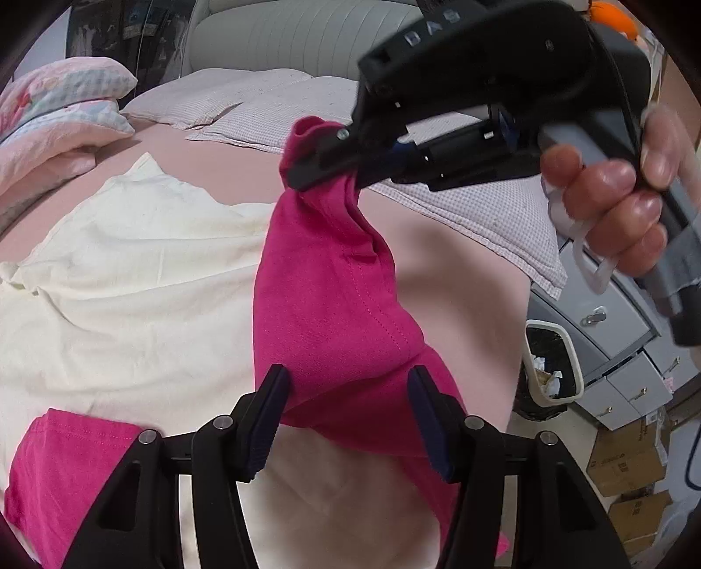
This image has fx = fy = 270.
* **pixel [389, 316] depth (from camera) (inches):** 5
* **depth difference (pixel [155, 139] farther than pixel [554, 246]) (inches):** 5
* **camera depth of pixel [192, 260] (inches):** 8
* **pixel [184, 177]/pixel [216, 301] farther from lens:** pixel [184, 177]
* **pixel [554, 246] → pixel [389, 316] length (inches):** 12
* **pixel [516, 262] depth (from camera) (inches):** 12
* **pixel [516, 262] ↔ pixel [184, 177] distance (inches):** 19
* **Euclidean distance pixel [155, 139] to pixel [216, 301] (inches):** 20
